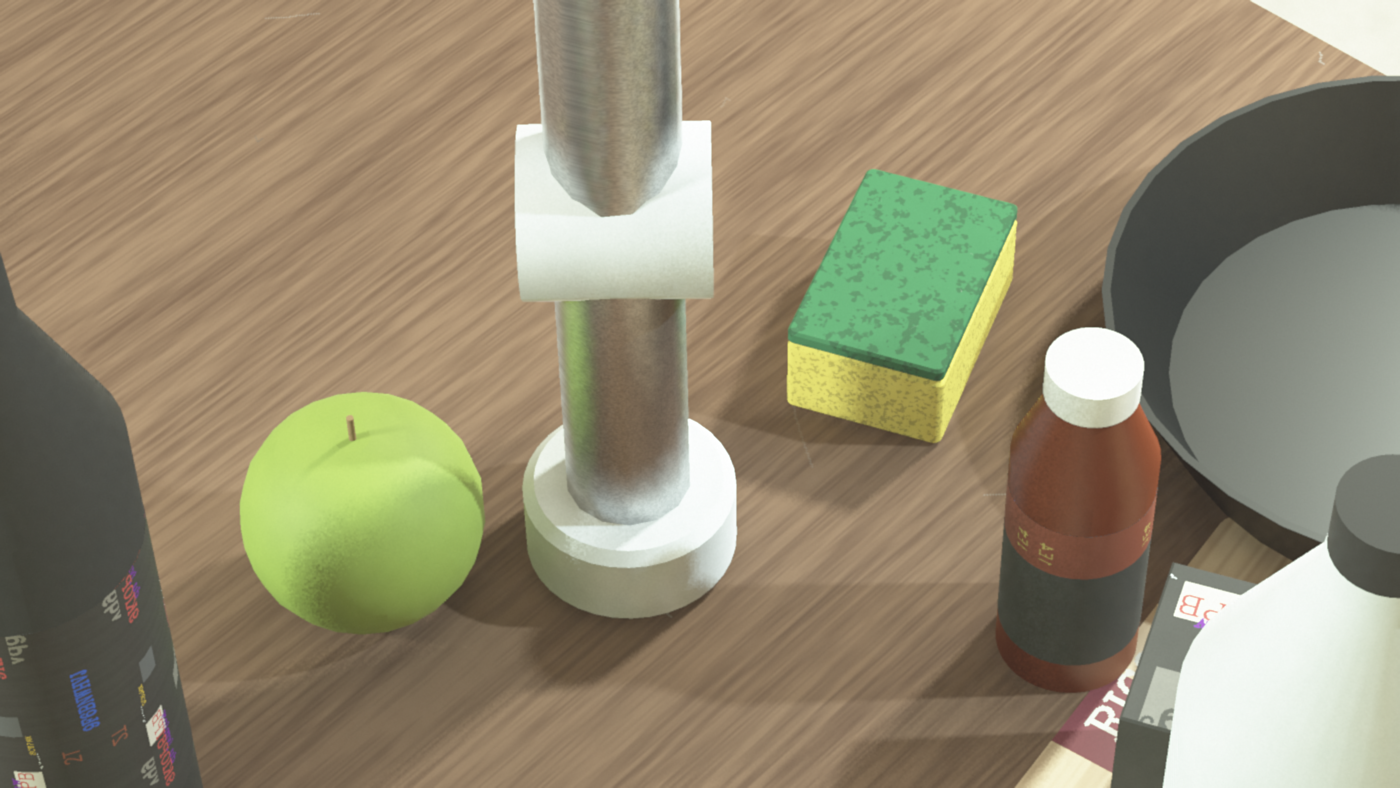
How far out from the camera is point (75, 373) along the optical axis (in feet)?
3.102

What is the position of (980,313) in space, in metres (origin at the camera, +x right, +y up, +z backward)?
(0.100, 0.029, -1.211)

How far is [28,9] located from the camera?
136.7 cm

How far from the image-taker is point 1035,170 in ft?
4.252

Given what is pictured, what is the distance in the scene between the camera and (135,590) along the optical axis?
984 mm

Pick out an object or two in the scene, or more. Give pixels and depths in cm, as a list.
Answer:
- sponge [901,305]: 119.5 cm

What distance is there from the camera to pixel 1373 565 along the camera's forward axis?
0.771 meters

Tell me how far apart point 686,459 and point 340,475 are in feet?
0.383

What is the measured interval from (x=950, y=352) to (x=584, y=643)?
0.537 ft

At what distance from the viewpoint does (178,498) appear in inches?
46.93

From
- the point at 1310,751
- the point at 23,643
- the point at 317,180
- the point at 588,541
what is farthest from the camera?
the point at 317,180

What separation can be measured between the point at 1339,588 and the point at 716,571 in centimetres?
39.6

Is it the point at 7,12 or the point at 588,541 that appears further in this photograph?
the point at 7,12

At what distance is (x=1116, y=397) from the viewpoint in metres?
1.034

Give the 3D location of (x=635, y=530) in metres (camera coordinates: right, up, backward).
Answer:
(-0.022, -0.046, -1.133)

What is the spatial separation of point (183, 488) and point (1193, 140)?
1.267 ft

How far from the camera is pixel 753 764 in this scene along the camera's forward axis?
3.645 feet

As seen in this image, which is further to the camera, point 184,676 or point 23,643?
point 184,676
